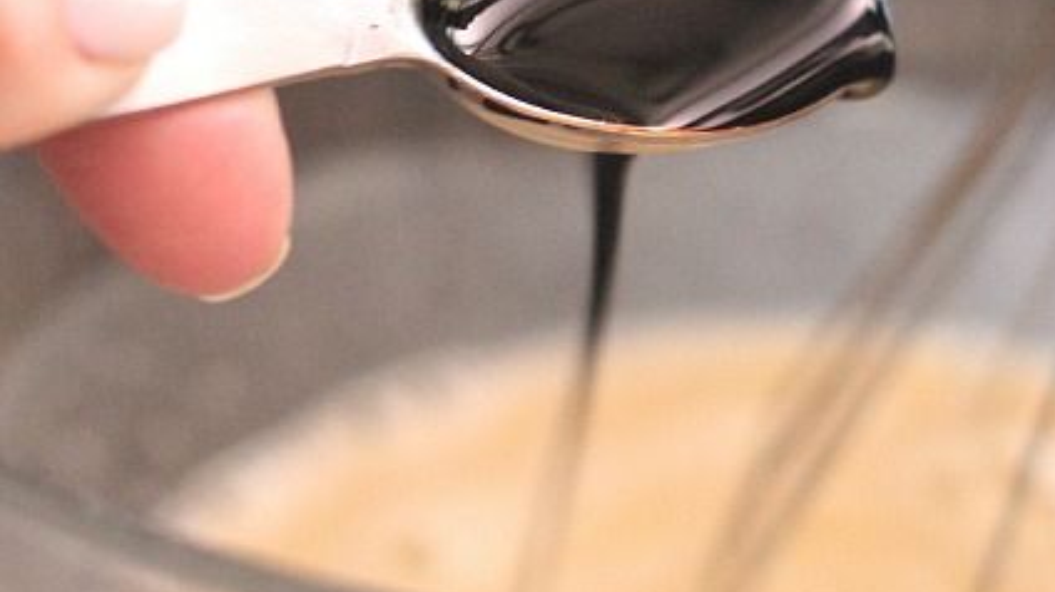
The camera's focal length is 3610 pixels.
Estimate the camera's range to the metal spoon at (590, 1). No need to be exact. 12 inches
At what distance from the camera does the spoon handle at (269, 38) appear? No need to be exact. 11 inches
